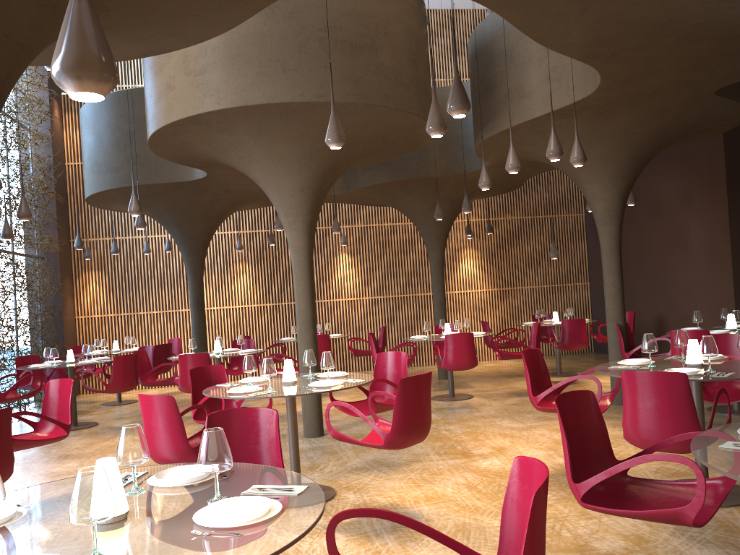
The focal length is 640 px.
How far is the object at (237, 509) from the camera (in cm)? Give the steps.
Edge pixels: (194, 520), (272, 501)
Real size ≈ 30.5 cm
Apparent size = √((272 - 194)² + (520 - 501)²) = 80 px
Depth = focal length × real size / apparent size = 640 × 30.5 / 80 = 244.0 cm
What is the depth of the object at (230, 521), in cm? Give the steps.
Edge pixels: (192, 518), (282, 505)
Real size ≈ 34.5 cm
Apparent size = √((282 - 192)² + (518 - 505)²) = 91 px
Depth = focal length × real size / apparent size = 640 × 34.5 / 91 = 242.6 cm
